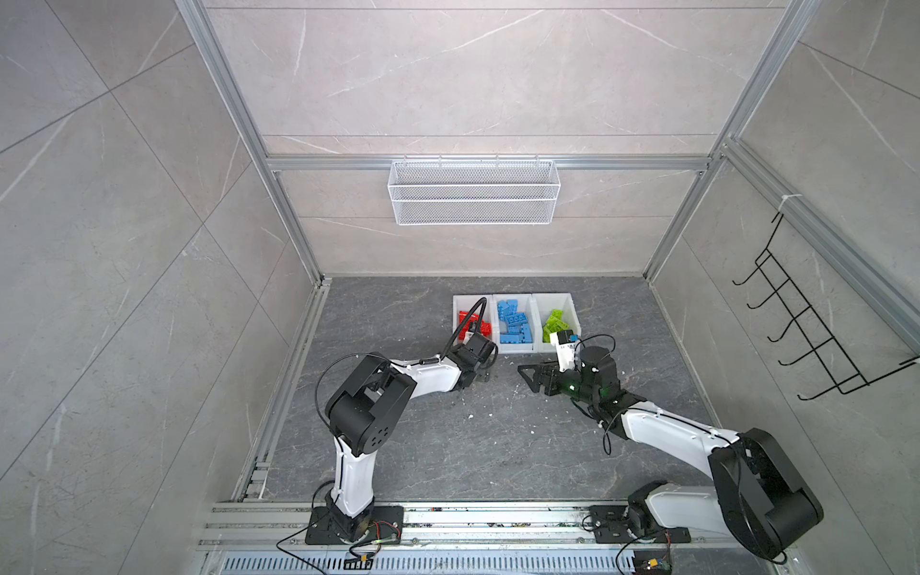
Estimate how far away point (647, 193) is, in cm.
102.9
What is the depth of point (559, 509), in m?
0.786
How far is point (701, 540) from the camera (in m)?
0.737
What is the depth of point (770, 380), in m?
0.791
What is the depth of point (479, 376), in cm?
89.6
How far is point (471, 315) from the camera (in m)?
0.762
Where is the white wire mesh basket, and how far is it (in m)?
(497, 184), 0.939 m
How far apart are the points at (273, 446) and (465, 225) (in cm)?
81.2
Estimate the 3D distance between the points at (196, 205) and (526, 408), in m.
0.884
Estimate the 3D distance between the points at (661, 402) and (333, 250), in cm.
109.8
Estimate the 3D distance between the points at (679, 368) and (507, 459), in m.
0.571
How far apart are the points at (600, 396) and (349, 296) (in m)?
0.846
